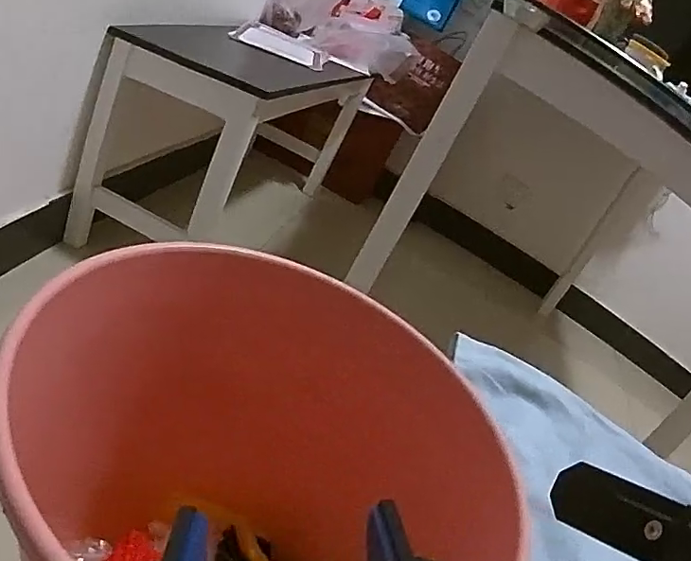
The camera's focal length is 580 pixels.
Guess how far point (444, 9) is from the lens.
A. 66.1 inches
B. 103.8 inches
A. 66.1 inches
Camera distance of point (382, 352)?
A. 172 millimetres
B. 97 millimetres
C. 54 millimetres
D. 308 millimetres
D. 308 millimetres
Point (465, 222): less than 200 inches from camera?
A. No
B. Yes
B. Yes
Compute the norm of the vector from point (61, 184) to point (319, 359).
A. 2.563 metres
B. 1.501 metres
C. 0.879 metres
C. 0.879 metres
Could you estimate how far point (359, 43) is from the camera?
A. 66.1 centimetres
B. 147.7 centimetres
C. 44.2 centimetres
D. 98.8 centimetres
B. 147.7 centimetres
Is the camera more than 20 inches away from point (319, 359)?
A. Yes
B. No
B. No
